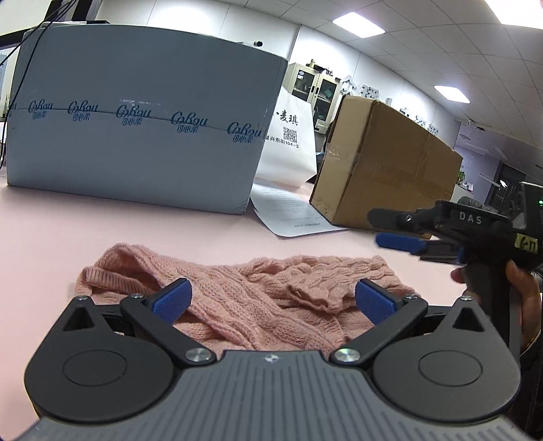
### which of point <428, 282> and point <274, 33> does the camera see from farther away
point <274, 33>

### I want to know how far point <208, 249> is from the camera.
333 mm

### is point <219, 67> further away than 500 mm from cam
no

### How far does the camera sit from point <78, 181>?
331 mm

### Which one is more distant from the lens: point <93, 185> or point <101, 300>?
point <93, 185>

